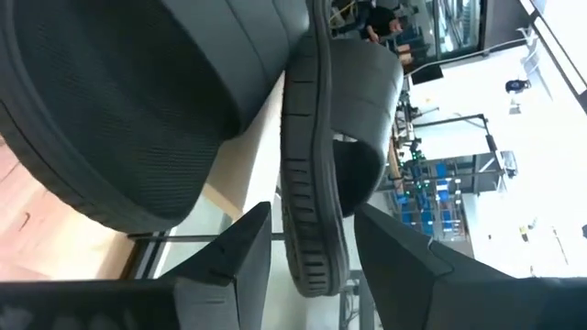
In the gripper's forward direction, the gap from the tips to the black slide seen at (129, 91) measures 0.6 in.
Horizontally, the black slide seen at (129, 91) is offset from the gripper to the left.
